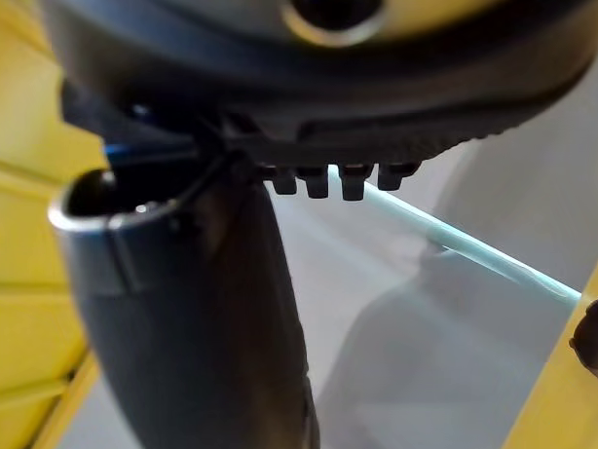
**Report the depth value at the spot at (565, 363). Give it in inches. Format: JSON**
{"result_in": 4.3}

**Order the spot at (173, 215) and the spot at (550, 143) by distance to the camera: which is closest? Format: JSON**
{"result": "spot at (173, 215)"}

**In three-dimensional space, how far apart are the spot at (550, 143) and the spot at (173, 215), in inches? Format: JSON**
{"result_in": 9.5}

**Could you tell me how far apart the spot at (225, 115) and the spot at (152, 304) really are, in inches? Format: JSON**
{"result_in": 1.2}

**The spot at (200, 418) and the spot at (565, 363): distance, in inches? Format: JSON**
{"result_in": 5.2}

